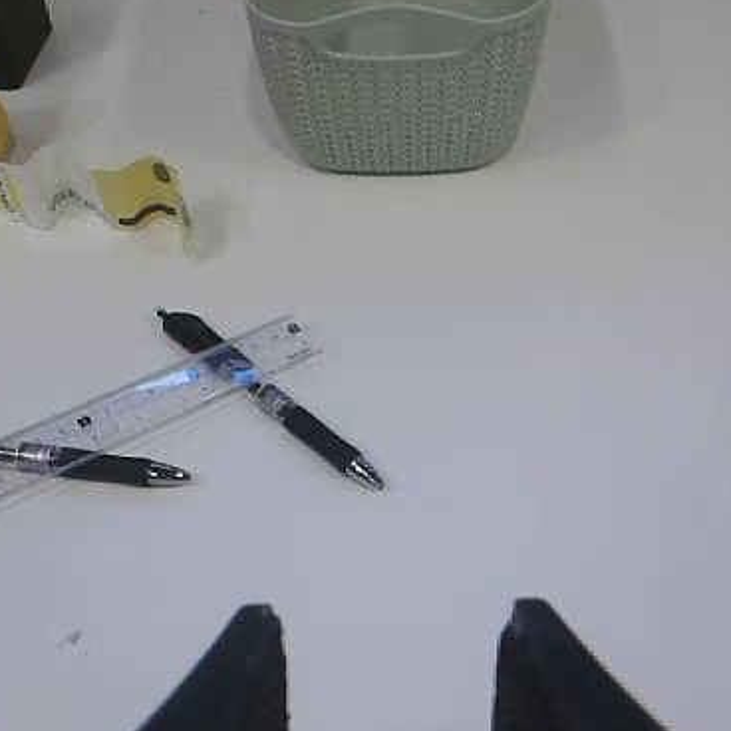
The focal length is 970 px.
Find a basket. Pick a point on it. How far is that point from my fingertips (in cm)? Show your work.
Where the fingertips would meet: pixel (383, 632), depth ≈ 12.1 cm
Basket: pixel (386, 78), depth ≈ 46.4 cm
Ahead = object depth − fingertip depth = 46.4 − 12.1 = 34.3 cm
Right of the fingertips ≈ -0.2 cm
Down from the fingertips ≈ -19.1 cm
Straight-line distance = √(ahead² + right² + down²) = √(34.3² + (-0.2)² + (-19.1)²) = 39.3 cm
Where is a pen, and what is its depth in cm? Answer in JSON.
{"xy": [187, 330], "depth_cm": 44.5}
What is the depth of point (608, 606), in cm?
36.1
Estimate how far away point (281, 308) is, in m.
0.464
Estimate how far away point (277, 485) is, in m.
0.399
